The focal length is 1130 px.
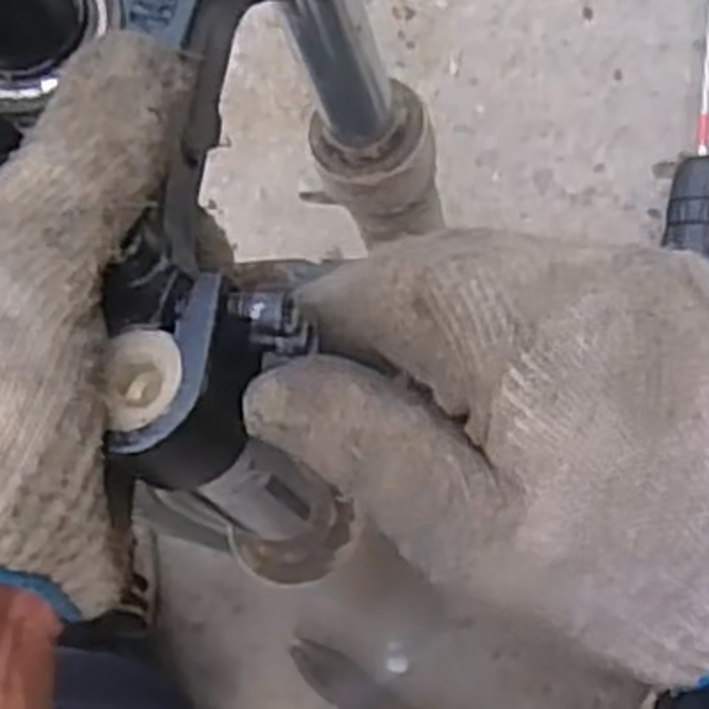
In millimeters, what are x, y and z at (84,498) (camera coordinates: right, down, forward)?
(-57, 30, 238)

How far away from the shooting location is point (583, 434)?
22.6 cm

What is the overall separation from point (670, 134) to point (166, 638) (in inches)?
19.69

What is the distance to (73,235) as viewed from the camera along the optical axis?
230mm

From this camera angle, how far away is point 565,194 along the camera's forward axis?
0.803m

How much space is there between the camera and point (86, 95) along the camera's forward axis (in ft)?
0.790

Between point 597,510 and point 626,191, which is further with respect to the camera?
point 626,191

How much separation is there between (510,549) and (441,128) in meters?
0.615

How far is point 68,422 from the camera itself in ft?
0.748

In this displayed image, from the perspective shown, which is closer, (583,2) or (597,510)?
(597,510)

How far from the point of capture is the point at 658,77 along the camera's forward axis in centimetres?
81.5

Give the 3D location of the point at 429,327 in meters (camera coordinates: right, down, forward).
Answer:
(0.016, -0.006, 0.244)

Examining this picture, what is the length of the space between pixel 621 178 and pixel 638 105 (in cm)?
5.7

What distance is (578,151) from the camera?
2.660ft

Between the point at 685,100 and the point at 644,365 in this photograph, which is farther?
the point at 685,100

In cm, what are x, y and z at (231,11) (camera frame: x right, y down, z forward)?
(-3.1, -8.6, 28.9)

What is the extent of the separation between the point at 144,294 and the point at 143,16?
0.218ft

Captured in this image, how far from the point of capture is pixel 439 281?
9.67 inches

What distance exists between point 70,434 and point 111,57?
80 millimetres

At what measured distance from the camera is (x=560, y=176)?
807 mm

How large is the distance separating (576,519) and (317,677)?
0.560 m
